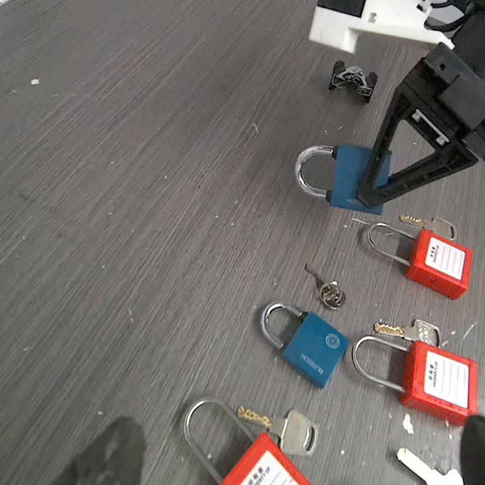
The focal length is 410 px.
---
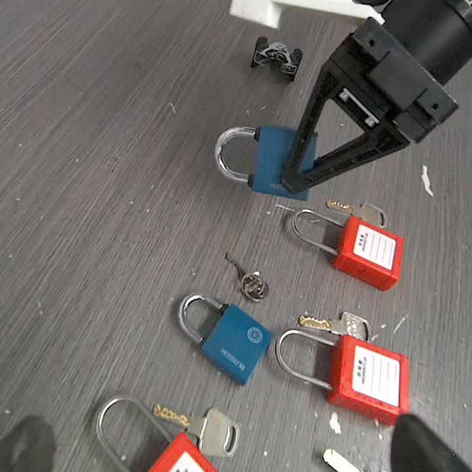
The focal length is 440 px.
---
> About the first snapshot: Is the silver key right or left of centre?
right
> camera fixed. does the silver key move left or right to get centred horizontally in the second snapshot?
left
